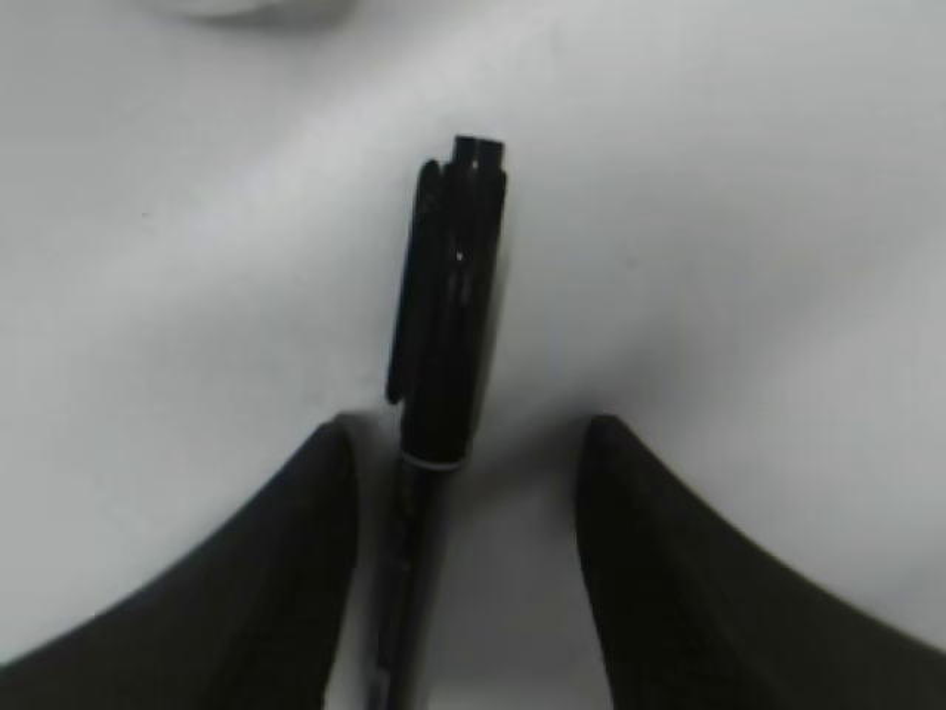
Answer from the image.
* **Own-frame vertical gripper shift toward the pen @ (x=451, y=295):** Up.
